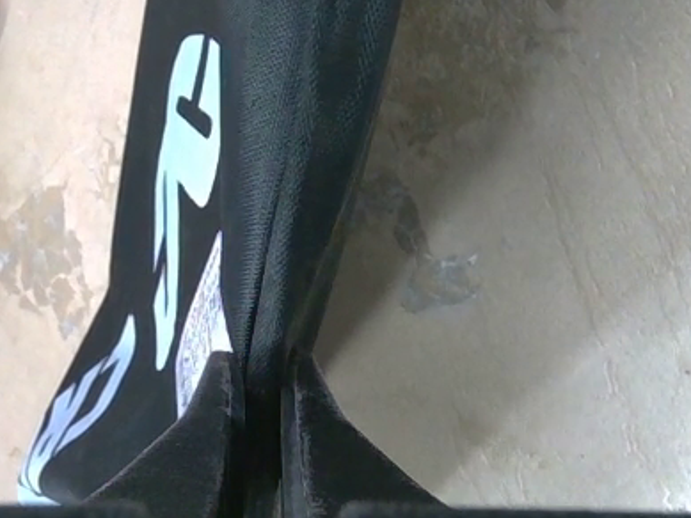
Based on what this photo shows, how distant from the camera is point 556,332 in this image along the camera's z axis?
0.851 feet

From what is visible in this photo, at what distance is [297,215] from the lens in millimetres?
126

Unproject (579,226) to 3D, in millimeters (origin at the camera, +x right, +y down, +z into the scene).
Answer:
(72, -10, 247)

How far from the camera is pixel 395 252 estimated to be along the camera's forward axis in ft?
0.948

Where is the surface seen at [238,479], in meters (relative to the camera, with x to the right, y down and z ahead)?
(-0.012, 0.025, 0.084)

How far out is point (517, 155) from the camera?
25.3 centimetres

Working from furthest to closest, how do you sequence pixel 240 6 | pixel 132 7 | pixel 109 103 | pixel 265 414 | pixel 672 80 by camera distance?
pixel 109 103 > pixel 132 7 > pixel 672 80 > pixel 240 6 > pixel 265 414

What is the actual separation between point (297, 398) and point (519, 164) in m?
0.162

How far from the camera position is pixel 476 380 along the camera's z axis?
0.281m

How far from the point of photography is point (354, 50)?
0.124 meters

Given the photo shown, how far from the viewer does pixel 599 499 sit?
264 millimetres

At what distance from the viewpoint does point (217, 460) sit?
0.090 meters

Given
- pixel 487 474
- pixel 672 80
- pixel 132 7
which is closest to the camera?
pixel 672 80

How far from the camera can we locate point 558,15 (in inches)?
9.29

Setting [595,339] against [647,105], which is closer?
[647,105]

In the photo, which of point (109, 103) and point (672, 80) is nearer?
point (672, 80)

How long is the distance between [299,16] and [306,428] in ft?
0.212

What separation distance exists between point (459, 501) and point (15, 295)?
303 millimetres

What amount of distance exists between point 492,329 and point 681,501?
79 mm

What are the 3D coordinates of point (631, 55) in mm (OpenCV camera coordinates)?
(80, -57, 227)

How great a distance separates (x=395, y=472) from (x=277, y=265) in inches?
1.88

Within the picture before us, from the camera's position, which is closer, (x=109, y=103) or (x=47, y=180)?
(x=109, y=103)
